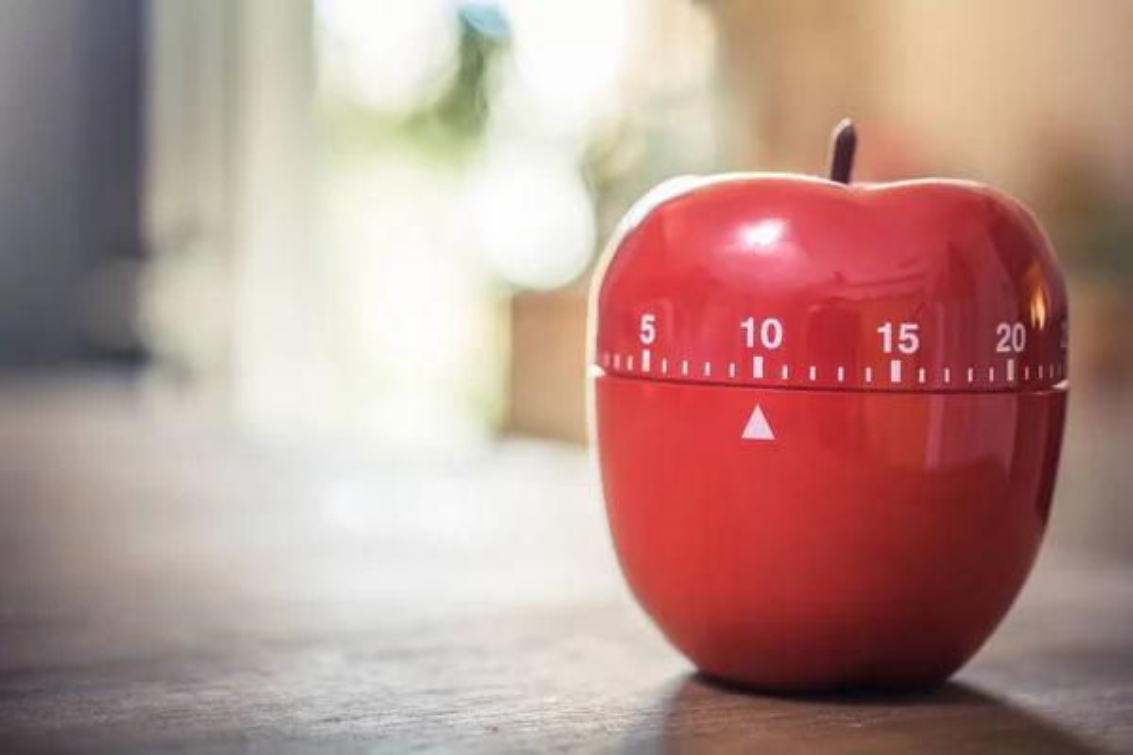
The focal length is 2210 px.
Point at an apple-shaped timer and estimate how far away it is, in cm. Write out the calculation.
Position in the image: (826, 421)
Edges: (826, 687), (843, 127)
Size in the image = sqrt((843 - 826)^2 + (687 - 127)^2) = 560 px
True size ≈ 7.4 cm
Depth = focal length * true size / size in the image = 2210 * 7.4 / 560 = 29.2 cm
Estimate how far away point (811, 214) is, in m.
0.291
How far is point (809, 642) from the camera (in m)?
0.294
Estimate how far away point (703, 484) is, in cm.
29.3
